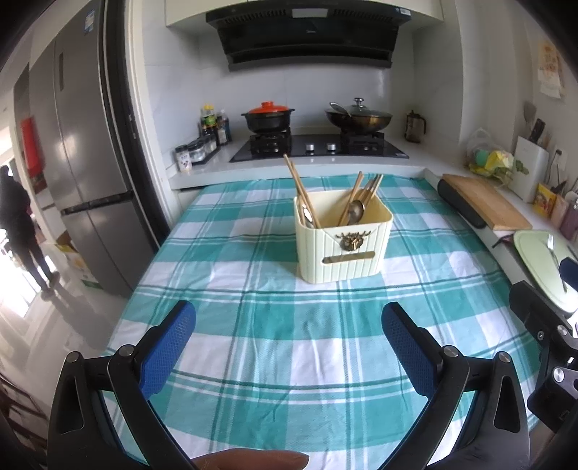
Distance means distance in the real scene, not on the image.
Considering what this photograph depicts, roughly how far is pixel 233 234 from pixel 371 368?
1.403 feet

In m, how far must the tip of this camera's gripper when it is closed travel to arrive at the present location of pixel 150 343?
0.082

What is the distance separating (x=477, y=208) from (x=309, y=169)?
0.568m

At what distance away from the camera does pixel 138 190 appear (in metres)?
0.751

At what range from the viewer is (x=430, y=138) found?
92.4 centimetres

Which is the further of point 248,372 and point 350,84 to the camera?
point 350,84

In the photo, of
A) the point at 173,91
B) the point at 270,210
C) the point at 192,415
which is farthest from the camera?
the point at 173,91

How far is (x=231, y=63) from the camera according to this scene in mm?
877

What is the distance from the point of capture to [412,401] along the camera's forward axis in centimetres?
20.9

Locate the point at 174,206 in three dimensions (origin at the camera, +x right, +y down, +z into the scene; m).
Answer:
(-0.473, -0.135, 0.845)

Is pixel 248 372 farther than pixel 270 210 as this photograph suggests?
No

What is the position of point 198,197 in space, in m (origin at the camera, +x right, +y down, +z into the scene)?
(-0.314, -0.148, 0.740)

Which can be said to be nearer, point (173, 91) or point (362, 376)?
point (362, 376)

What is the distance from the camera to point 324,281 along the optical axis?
0.401 m

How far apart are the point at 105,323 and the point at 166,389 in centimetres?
144.4

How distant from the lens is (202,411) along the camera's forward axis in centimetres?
22.3

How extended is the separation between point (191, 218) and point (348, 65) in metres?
1.142

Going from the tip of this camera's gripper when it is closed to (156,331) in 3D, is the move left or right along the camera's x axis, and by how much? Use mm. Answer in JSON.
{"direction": "left", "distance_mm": 58}

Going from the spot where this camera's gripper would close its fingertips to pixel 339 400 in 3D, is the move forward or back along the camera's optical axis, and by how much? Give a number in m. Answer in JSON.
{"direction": "forward", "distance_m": 0.103}

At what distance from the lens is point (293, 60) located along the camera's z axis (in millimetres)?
875

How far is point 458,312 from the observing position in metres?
0.303

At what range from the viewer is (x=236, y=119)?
1153mm

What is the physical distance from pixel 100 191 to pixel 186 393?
39.81 inches

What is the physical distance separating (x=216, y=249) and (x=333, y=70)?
1139mm

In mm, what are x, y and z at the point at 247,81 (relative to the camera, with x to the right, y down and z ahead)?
(-226, -888, 1016)

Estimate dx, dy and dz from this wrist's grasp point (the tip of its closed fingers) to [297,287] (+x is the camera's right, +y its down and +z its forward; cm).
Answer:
(1.9, 5.3, 27.1)

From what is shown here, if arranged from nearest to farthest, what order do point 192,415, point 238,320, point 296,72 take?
point 192,415 → point 238,320 → point 296,72
